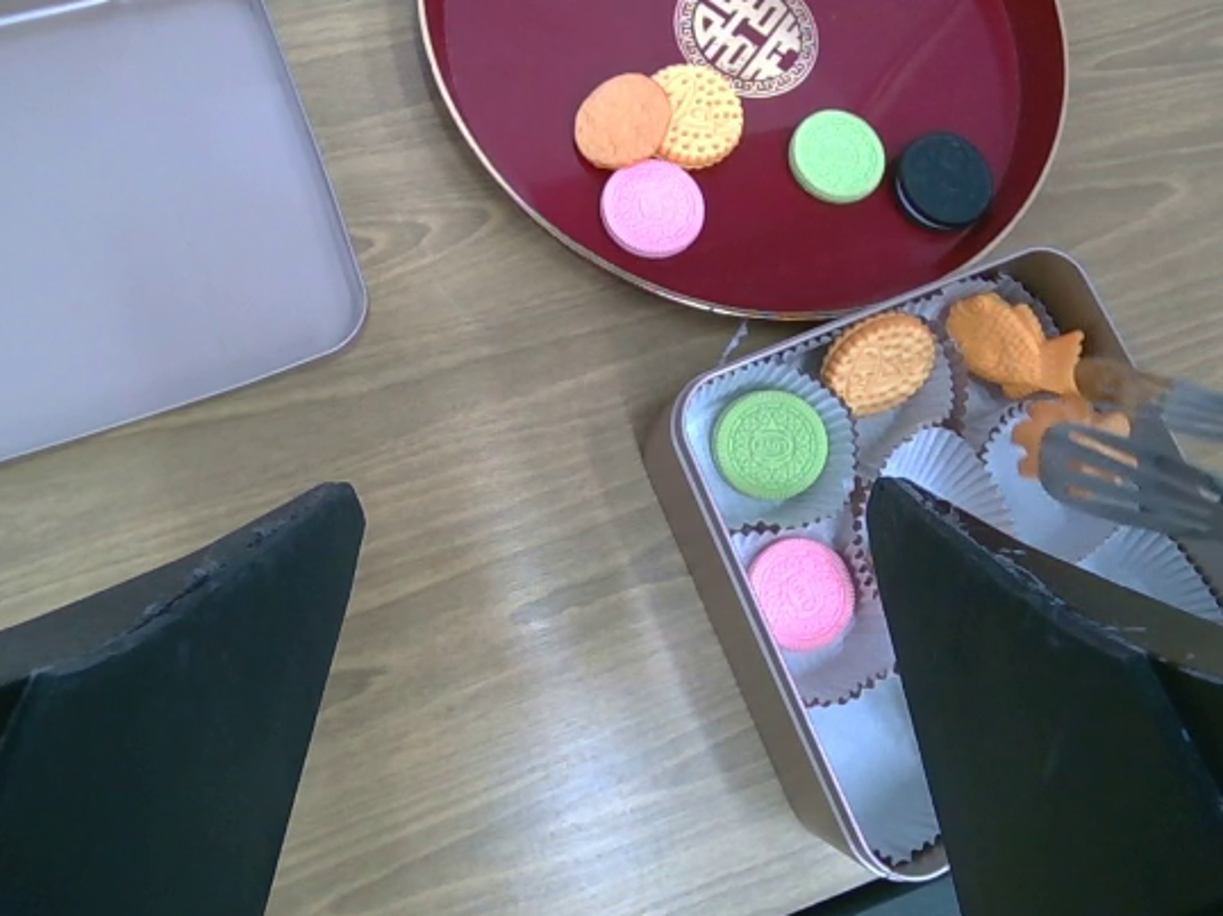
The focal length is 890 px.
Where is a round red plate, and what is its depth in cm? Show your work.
Pixel: (501, 142)
Endpoints: (442, 80), (1065, 80)
Apparent span = 1065 - 442 = 623 px
Actual span ≈ 28.6 cm
Depth = focal length · actual span / apparent span = 890 · 28.6 / 623 = 40.9 cm
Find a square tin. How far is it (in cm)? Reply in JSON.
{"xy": [687, 505], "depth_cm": 32.1}
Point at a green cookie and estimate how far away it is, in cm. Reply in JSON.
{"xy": [769, 444], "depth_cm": 35.0}
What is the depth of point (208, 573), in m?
0.102
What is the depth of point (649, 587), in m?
0.347
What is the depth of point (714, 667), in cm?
34.4
